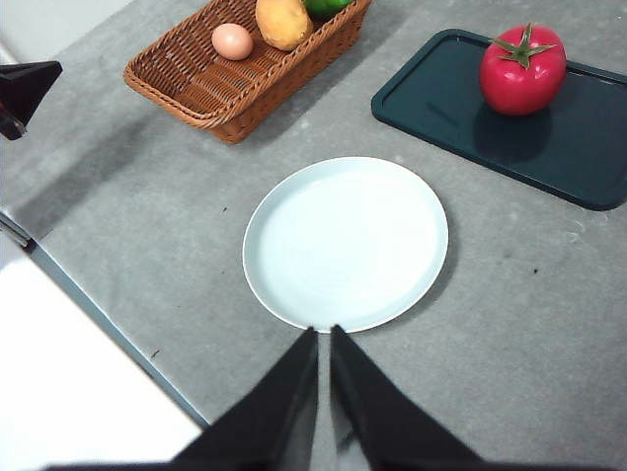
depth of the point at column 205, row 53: 60.1 centimetres
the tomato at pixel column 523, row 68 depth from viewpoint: 39.2 centimetres
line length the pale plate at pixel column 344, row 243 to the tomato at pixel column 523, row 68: 22.2 centimetres
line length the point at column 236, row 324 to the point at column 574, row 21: 50.1 centimetres
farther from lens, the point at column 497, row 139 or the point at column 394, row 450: the point at column 497, row 139
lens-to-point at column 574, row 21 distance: 50.3 centimetres
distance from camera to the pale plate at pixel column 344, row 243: 41.0 centimetres
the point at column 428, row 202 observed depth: 40.4 centimetres
